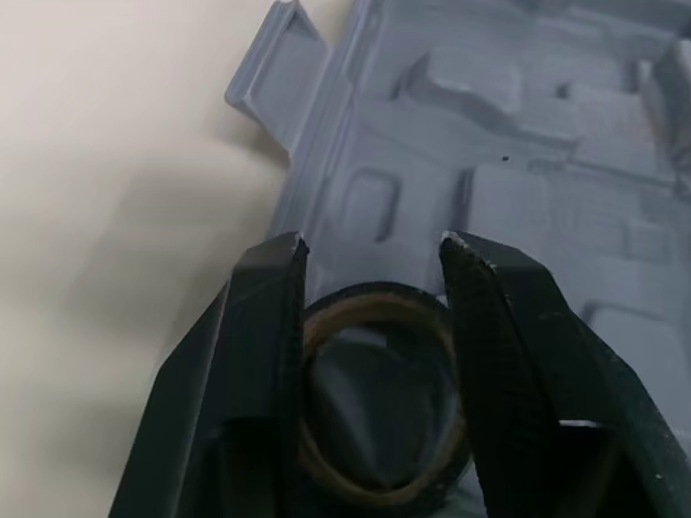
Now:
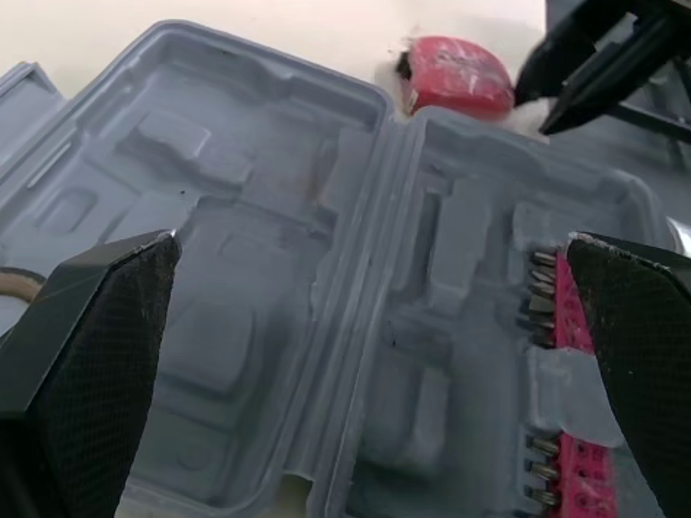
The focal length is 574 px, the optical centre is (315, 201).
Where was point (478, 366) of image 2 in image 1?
out of view
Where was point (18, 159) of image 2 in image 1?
[310, 142]
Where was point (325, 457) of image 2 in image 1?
out of view
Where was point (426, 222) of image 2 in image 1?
out of view
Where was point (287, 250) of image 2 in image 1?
[667, 224]
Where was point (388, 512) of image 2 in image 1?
out of view
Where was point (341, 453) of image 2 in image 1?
out of view
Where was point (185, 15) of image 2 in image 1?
out of view
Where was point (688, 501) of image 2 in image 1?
on the gripper
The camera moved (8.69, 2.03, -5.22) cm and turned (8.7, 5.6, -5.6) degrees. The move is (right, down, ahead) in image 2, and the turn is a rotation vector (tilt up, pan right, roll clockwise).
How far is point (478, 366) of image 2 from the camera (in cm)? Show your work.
In image 1: out of view, so can't triangulate
Depth ≈ 19.2 cm
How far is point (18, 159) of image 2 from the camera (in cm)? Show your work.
In image 1: (310, 142)
Lens distortion: small
Without the rotation = (310, 142) rotated by (-8.7, -5.6, 5.6) degrees = (255, 226)
Shift in x = 255 - 18 = 237 px
Pixels from centre = 255 - 315 = -60 px
Depth = (focal length * move right - pixels from centre * move ahead) / shift = (574 * 8.69 - (-60) * (-5.22)) / 237 = (4988.06 - 313.2) / 237 = 4674.86 / 237 = 19.7 cm
